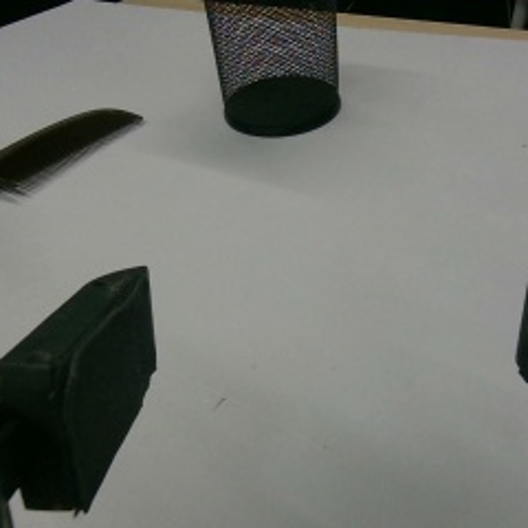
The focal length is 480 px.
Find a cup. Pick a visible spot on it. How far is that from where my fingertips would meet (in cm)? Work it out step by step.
Where the fingertips would meet: at (331, 291), depth ≈ 11.2 cm
Cup: at (273, 36), depth ≈ 27.1 cm
Ahead = object depth − fingertip depth = 27.1 − 11.2 = 15.9 cm
Right of the fingertips ≈ -2.0 cm
Down from the fingertips ≈ -13.5 cm
Straight-line distance = √(ahead² + right² + down²) = √(15.9² + (-2.0)² + (-13.5)²) = 21.0 cm
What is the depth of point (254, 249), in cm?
23.7
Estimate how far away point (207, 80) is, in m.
0.392
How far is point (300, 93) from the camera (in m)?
0.299
